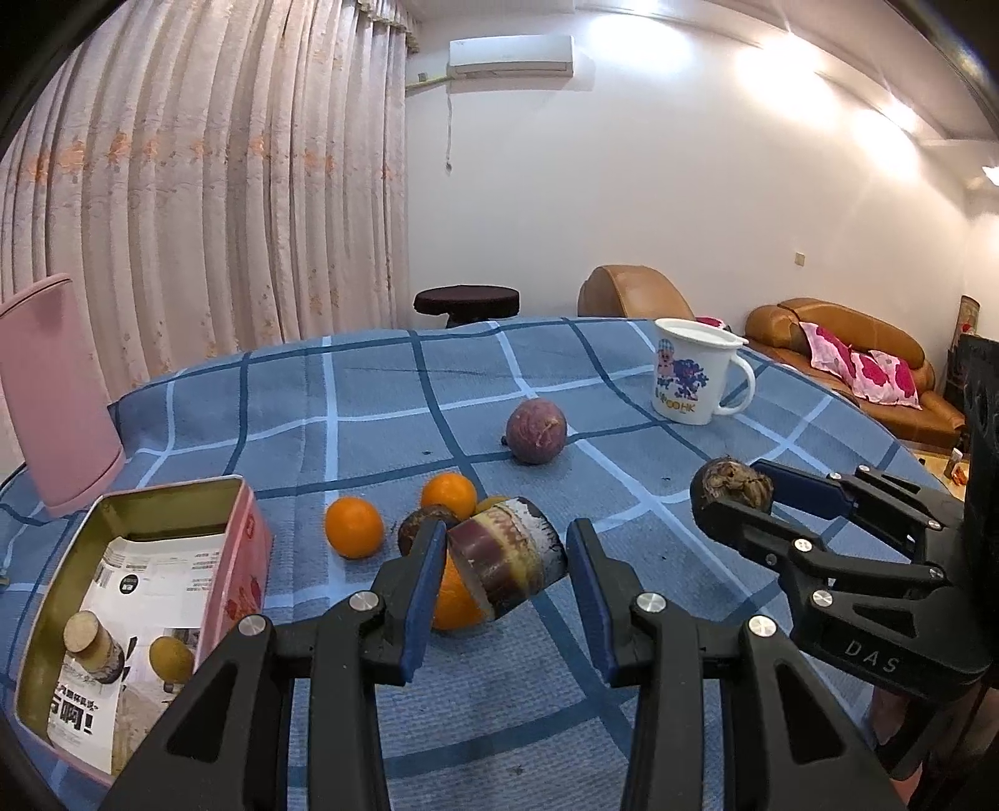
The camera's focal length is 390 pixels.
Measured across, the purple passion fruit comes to 51 mm.
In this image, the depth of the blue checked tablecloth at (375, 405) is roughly 381 mm.
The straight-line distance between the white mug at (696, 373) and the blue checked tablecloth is 327 mm.
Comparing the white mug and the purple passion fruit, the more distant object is the white mug.
